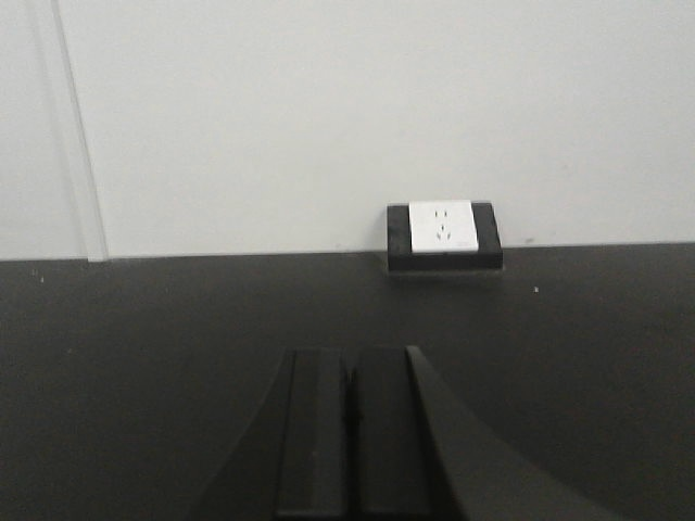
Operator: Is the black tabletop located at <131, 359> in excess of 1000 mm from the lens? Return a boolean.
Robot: false
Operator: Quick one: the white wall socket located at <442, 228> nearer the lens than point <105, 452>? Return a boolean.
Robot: false
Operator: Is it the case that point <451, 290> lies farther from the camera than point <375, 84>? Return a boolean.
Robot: false
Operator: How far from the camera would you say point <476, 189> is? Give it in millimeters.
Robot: approx. 753 mm
